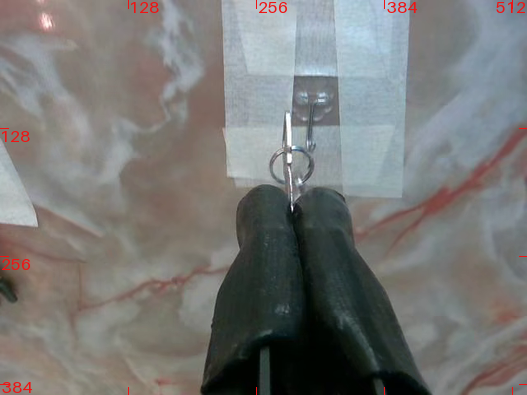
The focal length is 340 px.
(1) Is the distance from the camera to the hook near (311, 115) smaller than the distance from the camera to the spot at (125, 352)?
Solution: yes
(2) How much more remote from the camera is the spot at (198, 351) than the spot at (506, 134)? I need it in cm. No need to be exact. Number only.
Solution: 8
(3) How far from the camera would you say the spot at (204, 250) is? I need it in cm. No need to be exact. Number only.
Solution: 21
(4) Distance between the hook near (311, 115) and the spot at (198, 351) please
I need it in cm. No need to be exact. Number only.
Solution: 19
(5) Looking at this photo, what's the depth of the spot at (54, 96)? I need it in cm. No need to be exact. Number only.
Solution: 16
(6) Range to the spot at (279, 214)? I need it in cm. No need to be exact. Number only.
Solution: 9
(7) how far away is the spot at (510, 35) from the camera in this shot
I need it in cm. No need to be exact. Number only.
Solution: 15
